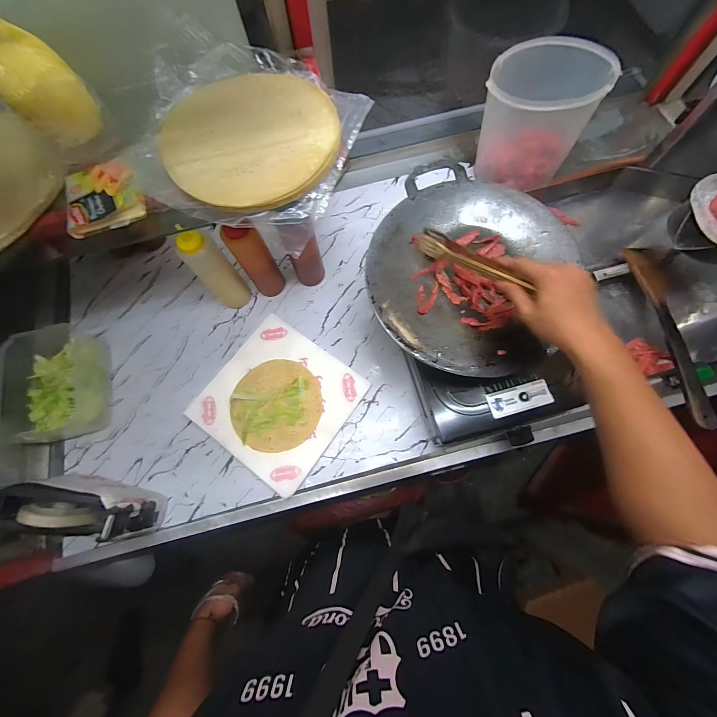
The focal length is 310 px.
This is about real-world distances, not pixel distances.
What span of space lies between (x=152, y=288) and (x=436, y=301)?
609 mm

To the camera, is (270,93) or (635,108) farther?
(635,108)

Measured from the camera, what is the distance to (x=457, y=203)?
53.9 cm

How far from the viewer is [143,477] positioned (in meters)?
0.556

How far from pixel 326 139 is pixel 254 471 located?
51.5 cm

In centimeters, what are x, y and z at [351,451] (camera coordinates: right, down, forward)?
(-1.3, 16.8, 55.7)

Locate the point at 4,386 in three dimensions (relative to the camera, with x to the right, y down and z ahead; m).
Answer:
(-0.618, 0.049, 0.542)

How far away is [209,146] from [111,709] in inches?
63.35

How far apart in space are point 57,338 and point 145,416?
0.856ft

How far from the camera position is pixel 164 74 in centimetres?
40.8

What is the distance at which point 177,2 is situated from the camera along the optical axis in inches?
17.38

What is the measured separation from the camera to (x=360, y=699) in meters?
0.208

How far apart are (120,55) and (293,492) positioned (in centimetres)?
104.6

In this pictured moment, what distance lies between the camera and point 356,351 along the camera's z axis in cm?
61.5

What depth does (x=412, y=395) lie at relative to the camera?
1.904 feet

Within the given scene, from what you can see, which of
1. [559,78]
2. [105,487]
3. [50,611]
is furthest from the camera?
[50,611]

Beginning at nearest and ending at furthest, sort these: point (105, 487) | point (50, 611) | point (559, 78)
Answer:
point (105, 487)
point (559, 78)
point (50, 611)

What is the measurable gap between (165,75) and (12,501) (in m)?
0.641

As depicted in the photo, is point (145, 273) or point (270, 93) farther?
point (145, 273)

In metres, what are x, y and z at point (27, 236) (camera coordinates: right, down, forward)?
(-0.418, -0.155, 0.392)

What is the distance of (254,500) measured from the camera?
53.7 cm

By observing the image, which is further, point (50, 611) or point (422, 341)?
point (50, 611)

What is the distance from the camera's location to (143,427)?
1.910 feet
